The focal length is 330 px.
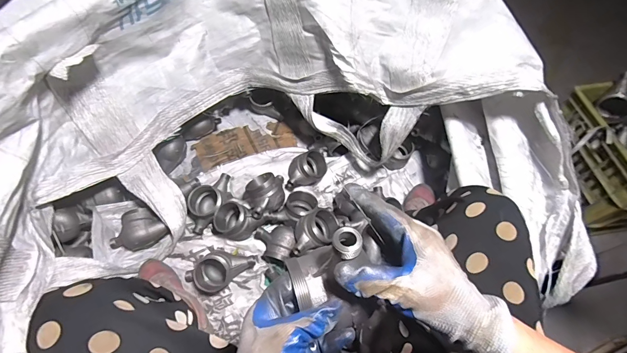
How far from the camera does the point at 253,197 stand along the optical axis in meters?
0.814

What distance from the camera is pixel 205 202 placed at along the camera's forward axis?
0.866m

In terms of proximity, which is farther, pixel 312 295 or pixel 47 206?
pixel 47 206

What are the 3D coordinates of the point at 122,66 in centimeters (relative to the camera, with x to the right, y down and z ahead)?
(-42.1, -24.1, 73.3)

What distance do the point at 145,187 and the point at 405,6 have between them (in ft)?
2.351

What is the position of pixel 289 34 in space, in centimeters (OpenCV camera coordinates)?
(-5.5, -33.3, 78.0)

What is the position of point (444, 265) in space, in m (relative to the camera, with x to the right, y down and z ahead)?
(0.107, 0.073, 0.272)

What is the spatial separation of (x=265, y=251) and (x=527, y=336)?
607 millimetres

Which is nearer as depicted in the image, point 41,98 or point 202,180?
point 41,98

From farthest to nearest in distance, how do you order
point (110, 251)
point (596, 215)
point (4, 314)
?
point (596, 215)
point (110, 251)
point (4, 314)

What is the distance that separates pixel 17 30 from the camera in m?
0.525

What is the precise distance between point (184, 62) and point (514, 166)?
2.595 ft

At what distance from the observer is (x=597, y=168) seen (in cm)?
88.7

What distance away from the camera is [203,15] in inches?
31.57

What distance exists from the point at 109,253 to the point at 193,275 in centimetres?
22.6

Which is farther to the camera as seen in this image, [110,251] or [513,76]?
[110,251]

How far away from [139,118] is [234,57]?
28.1 cm

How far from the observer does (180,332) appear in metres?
0.391

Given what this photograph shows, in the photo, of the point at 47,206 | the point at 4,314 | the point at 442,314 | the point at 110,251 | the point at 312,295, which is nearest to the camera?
the point at 442,314

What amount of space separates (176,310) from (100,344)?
5.53 inches

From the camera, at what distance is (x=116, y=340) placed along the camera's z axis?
1.138 feet

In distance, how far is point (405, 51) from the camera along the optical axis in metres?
0.761

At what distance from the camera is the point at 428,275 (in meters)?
0.270
